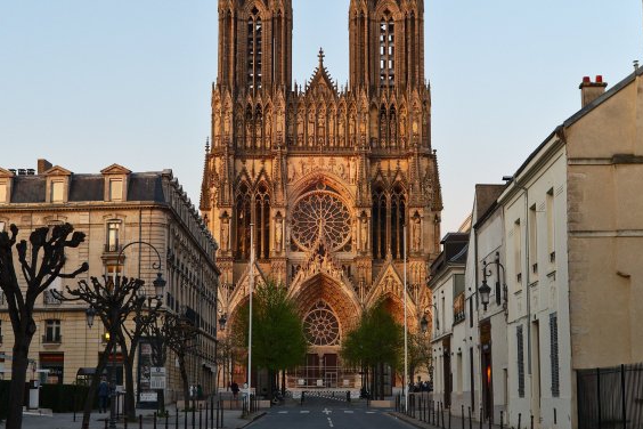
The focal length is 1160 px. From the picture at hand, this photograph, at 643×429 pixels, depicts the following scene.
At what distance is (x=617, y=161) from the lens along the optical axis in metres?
27.6

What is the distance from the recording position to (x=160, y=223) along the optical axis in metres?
66.6

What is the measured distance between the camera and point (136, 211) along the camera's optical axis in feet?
219

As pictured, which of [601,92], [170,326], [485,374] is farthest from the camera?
[170,326]

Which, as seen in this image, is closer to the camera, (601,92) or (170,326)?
(601,92)

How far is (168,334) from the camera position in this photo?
5253cm

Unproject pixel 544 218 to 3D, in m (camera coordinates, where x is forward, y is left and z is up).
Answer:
(30.95, -5.92, -0.11)

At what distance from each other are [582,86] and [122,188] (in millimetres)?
41101

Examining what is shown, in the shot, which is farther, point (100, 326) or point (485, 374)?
point (100, 326)

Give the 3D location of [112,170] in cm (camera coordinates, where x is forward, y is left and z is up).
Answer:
(6803, 1227, 257)

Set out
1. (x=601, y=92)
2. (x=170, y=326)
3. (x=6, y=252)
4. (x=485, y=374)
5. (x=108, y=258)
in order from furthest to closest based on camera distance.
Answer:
(x=108, y=258)
(x=170, y=326)
(x=485, y=374)
(x=601, y=92)
(x=6, y=252)

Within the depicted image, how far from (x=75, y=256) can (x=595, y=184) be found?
4507 centimetres

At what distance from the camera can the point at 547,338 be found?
100ft

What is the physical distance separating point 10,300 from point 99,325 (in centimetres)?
4376

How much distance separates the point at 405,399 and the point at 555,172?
35983mm

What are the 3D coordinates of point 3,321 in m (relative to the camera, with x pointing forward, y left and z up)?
(67.46, 18.47, -6.20)

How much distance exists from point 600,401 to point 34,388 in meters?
29.5

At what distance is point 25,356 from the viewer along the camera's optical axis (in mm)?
24092

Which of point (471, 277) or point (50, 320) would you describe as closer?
point (471, 277)

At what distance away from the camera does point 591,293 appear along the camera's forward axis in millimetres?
27200

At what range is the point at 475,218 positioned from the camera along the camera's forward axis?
4476 cm

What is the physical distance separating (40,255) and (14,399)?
153 ft

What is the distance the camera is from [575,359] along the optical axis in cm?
2713
